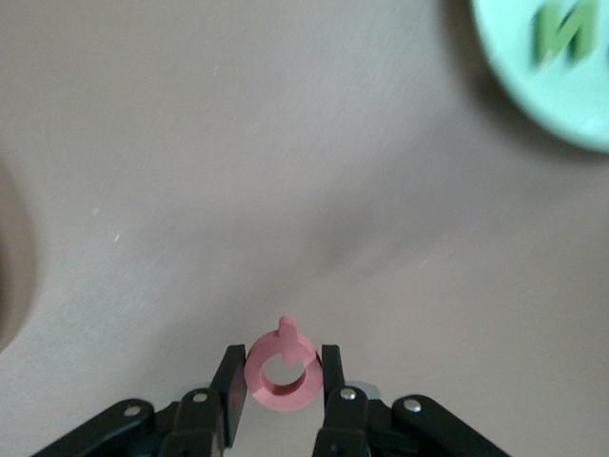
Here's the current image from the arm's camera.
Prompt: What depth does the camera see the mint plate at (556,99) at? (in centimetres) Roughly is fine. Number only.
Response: 21

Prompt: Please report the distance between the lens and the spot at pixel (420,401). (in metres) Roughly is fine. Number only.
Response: 0.11

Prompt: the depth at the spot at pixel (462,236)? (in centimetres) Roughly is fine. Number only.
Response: 23

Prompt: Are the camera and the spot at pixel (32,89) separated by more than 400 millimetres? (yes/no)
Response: no

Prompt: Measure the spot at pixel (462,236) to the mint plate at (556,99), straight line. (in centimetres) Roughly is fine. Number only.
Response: 9

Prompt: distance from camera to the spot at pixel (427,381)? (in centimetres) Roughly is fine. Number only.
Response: 25

